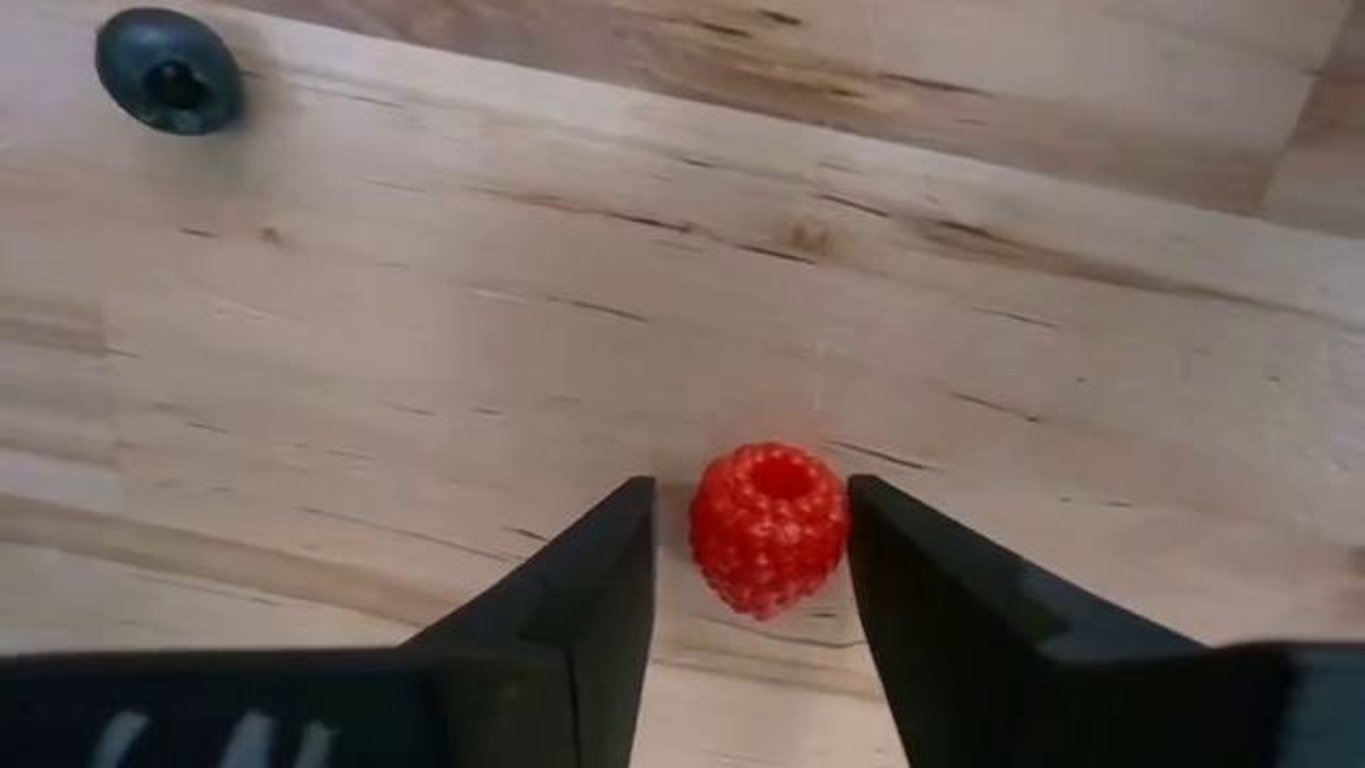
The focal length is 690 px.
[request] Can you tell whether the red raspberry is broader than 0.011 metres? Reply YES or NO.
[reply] YES
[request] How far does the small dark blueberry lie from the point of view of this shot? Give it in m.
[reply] 0.088 metres
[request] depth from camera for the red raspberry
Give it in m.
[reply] 0.095 metres
